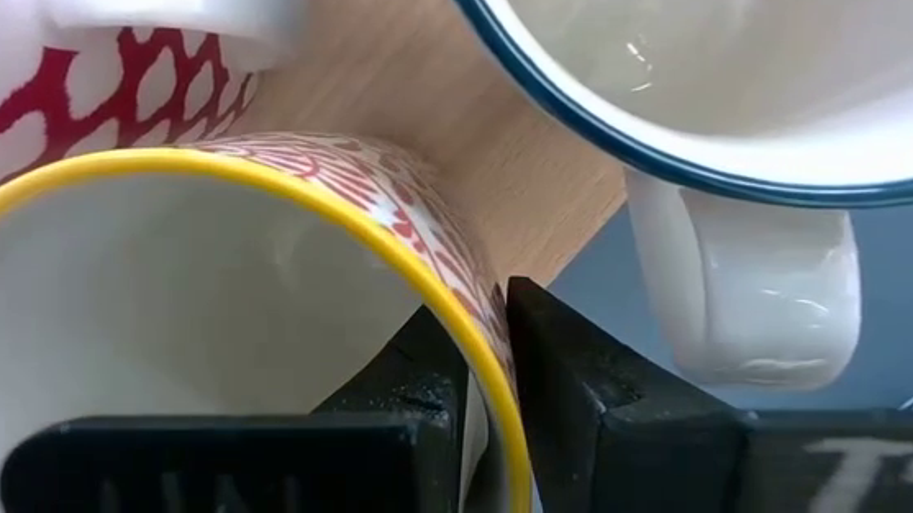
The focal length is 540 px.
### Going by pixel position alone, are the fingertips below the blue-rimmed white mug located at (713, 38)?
Yes.

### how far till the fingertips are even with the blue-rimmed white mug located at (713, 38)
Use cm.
Roughly 6.6 cm.

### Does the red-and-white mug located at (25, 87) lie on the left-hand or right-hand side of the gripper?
The answer is left.

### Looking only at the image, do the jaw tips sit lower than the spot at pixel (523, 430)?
No.

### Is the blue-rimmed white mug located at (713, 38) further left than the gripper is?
no

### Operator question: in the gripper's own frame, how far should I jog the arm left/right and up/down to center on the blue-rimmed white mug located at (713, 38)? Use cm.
Go 6.6 cm right and 5.1 cm up.

